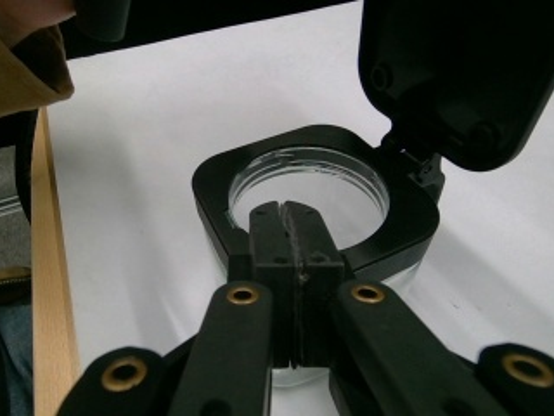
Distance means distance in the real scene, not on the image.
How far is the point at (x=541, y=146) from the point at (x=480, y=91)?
21.8 cm.
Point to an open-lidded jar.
(x=315, y=186)
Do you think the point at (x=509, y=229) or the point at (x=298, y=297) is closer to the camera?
The point at (x=298, y=297).
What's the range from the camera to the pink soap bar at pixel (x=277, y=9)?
I can't spot any pink soap bar.
